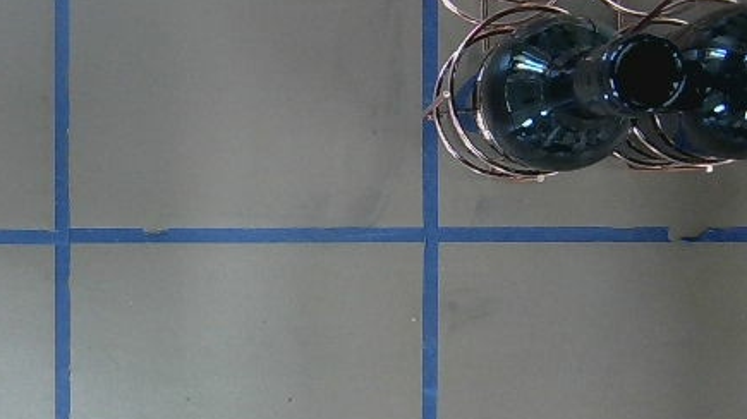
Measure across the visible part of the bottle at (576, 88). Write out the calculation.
Physical span ≈ 6.8 cm
Edges: (523, 25), (621, 142)
Span in the image = sqrt((621 - 523)^2 + (142 - 25)^2) = 153 px
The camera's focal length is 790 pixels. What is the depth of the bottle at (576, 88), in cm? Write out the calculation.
Depth = focal length * physical span / span in the image = 790 * 6.8 / 153 = 35.1 cm
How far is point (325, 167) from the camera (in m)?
0.52
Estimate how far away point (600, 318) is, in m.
0.52
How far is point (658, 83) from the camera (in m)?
0.27
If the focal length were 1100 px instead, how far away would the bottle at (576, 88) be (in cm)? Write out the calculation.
Depth = focal length * physical span / span in the image = 1100 * 6.8 / 153 = 48.9 cm
